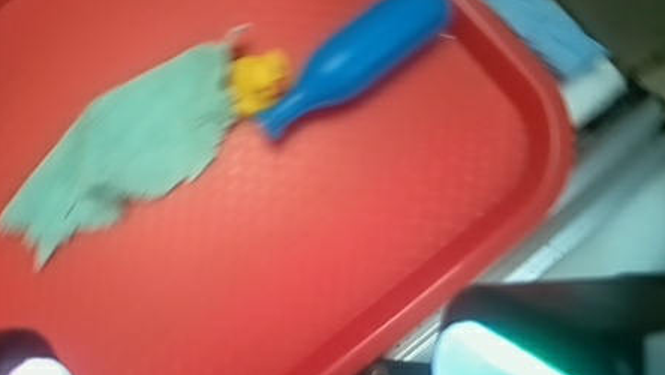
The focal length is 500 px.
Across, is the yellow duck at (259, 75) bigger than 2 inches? No
